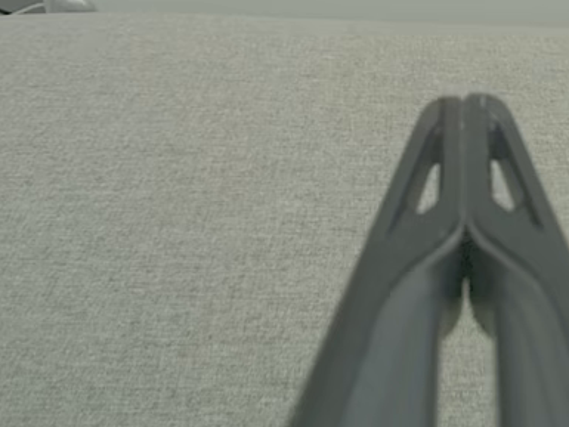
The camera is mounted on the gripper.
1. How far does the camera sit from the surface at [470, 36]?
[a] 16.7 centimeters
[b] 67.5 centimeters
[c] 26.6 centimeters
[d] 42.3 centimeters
d
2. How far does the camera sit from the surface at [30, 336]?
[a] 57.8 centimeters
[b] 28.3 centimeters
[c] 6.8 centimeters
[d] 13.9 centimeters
b
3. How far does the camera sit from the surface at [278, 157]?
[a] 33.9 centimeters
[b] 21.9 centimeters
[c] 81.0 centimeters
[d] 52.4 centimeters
a
